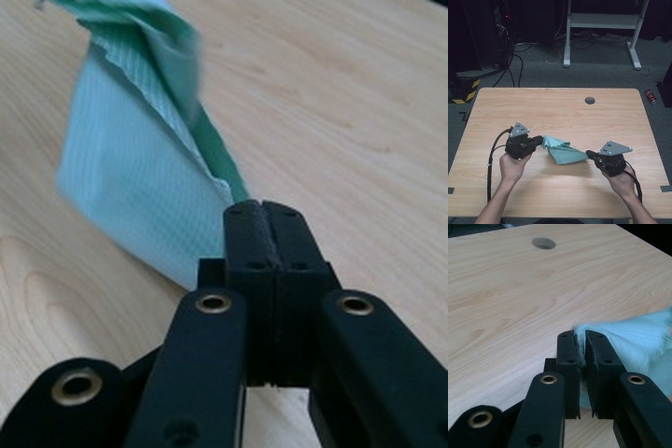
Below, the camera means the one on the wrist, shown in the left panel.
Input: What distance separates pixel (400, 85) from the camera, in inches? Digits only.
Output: 13.2
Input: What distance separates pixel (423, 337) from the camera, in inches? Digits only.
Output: 7.9
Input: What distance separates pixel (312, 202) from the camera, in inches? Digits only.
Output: 9.9
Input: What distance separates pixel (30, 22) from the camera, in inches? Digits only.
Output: 14.4
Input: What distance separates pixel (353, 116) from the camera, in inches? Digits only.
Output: 12.1
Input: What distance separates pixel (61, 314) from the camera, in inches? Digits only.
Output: 7.8
